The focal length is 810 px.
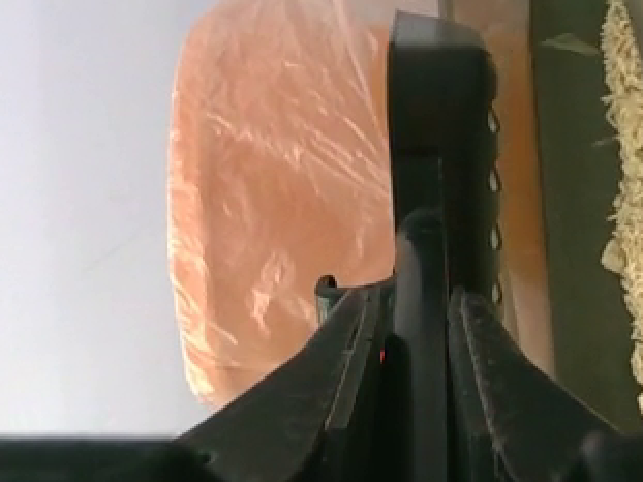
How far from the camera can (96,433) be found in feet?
3.067

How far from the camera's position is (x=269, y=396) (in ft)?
0.310

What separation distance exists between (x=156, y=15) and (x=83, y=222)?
0.763ft

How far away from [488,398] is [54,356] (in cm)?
89.3

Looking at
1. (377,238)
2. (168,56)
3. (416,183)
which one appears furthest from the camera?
(168,56)

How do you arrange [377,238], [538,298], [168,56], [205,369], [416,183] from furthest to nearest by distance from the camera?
[168,56] → [205,369] → [377,238] → [538,298] → [416,183]

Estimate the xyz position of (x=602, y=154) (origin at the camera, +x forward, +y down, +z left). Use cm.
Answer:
(37.0, -4.1, -13.3)

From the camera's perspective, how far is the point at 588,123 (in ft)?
1.213

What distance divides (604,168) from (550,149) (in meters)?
0.027

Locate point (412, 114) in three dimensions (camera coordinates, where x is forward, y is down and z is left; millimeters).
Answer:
(185, -29, -21)

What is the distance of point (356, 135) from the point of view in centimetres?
38.9

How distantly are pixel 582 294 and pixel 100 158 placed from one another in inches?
25.47

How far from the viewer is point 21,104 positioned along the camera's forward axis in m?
0.889

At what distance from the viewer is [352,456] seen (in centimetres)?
8.6

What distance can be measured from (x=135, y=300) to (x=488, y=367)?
0.844 m

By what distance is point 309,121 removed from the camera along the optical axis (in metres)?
0.396

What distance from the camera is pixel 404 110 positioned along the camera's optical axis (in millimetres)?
185

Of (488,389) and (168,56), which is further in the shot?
(168,56)

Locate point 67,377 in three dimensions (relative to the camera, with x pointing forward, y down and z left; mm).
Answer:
(927, 147, 272)

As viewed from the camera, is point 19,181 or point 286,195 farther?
point 19,181

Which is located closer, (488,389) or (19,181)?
(488,389)

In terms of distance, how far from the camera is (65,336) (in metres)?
0.921

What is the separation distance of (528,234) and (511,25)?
0.323ft
